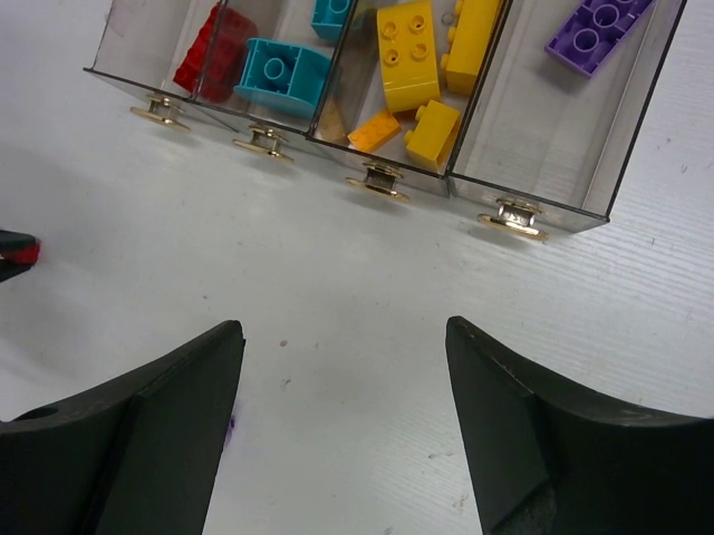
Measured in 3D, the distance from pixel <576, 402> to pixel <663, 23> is 25.6 cm.
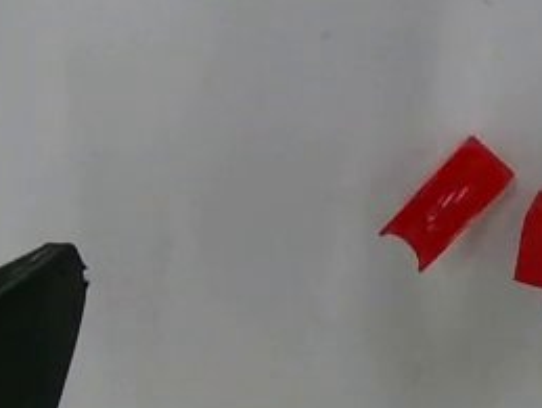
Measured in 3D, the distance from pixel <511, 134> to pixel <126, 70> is 12.3 cm.
